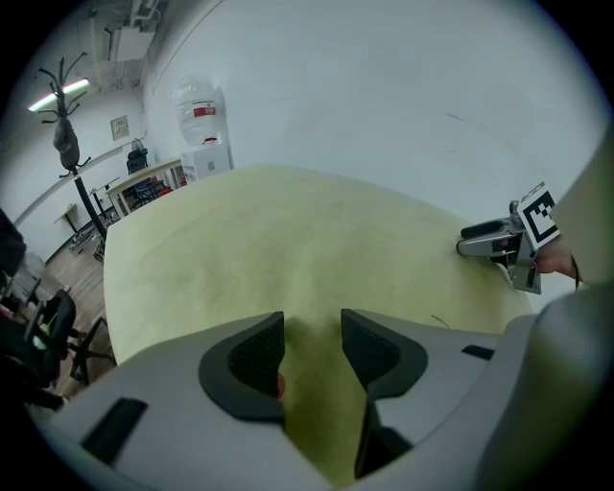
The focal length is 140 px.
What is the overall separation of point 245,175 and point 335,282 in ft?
1.44

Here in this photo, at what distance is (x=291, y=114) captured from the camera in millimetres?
569

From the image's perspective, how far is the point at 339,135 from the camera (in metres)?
0.54

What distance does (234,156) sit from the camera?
90.7 centimetres

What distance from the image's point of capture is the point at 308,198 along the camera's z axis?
0.965 feet

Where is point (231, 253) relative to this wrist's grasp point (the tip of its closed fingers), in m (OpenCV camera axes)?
(-0.101, -0.041, 0.054)

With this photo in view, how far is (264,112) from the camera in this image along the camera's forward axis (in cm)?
61.8

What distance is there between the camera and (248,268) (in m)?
0.15

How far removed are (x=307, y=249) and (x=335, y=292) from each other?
0.213ft

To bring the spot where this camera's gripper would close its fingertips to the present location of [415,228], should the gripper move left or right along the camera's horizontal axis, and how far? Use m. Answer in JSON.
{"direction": "right", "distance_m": 0.194}

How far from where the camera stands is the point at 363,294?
0.13 m

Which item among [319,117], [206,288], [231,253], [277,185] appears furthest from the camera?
[319,117]

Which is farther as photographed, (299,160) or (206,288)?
(299,160)

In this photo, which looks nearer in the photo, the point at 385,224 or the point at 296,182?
the point at 385,224

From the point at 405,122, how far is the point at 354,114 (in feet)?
0.66

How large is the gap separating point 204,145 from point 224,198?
923 millimetres

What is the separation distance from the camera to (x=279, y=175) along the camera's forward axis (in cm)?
42.4

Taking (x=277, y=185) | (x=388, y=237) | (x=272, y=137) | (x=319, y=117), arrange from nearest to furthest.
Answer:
(x=388, y=237) → (x=277, y=185) → (x=319, y=117) → (x=272, y=137)

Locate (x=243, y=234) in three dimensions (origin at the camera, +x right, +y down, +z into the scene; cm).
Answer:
(-9.2, -1.2, 19.3)

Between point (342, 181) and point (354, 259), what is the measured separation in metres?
0.31

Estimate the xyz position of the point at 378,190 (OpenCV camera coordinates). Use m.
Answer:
(0.200, -0.151, 0.376)

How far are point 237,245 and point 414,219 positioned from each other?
1.093 feet

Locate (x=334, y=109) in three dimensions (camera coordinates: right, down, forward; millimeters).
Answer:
(109, -564, 476)

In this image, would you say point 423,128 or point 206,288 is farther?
point 423,128

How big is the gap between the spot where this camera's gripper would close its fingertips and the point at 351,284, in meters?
0.05

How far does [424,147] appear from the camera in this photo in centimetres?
39.2
